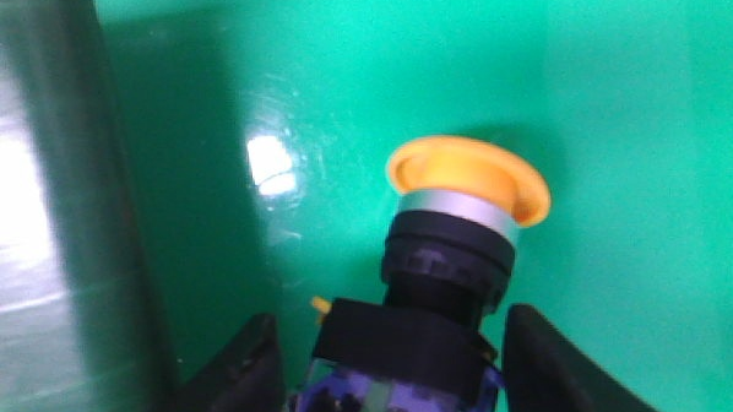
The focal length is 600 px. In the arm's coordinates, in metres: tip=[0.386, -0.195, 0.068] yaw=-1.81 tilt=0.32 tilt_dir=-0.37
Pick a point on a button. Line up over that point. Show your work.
Button: at (448, 269)
Where the gripper would land: (403, 358)
Gap right in the image ≈ 0.009 m
Gap up in the image ≈ 0.017 m
Image right, in the arm's axes = (cos(yaw), sin(yaw)) = (cos(-1.81), sin(-1.81)) = (-0.237, -0.972)
Image up, in the arm's axes = (-sin(yaw), cos(yaw)) = (0.972, -0.237)
Move = gap right × image right + gap up × image up = 0.009 × (-0.237, -0.972) + 0.017 × (0.972, -0.237) = (0.014, -0.013) m
New position = tip + move = (0.386, -0.195) + (0.014, -0.013) = (0.400, -0.208) m
Distance to move = √(0.014² + (-0.013)²) = 0.019 m
Already lined up (within 0.02 m)? 0.019 < 0.02, so yes
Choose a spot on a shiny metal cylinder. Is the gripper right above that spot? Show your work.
Shiny metal cylinder: at (61, 221)
Where the gripper would land: (403, 358)
Gap right in the image ≈ -0.055 m
Gap up in the image ≈ 0.029 m
Image right, in the arm's axes = (cos(yaw), sin(yaw)) = (cos(-1.81), sin(-1.81)) = (-0.237, -0.972)
Image up, in the arm's axes = (-sin(yaw), cos(yaw)) = (0.972, -0.237)
Move = gap right × image right + gap up × image up = -0.055 × (-0.237, -0.972) + 0.029 × (0.972, -0.237) = (0.041, 0.047) m
New position = tip + move = (0.386, -0.195) + (0.041, 0.047) = (0.427, -0.148) m
Distance to move = √(0.041² + 0.047²) = 0.062 m
Lined up (within 0.02 m)? 0.062 ≥ 0.02, so no
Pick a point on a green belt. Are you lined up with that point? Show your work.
Green belt: at (613, 60)
Where the gripper would land: (403, 358)
Gap right in the image ≈ 0.064 m
Gap up in the image ≈ 0.066 m
Image right, in the arm's axes = (cos(yaw), sin(yaw)) = (cos(-1.81), sin(-1.81)) = (-0.237, -0.972)
Image up, in the arm's axes = (-sin(yaw), cos(yaw)) = (0.972, -0.237)
Move = gap right × image right + gap up × image up = 0.064 × (-0.237, -0.972) + 0.066 × (0.972, -0.237) = (0.049, -0.078) m
New position = tip + move = (0.386, -0.195) + (0.049, -0.078) = (0.435, -0.273) m
Distance to move = √(0.049² + (-0.078)²) = 0.092 m
Lined up (within 0.02 m)? 0.092 ≥ 0.02, so no
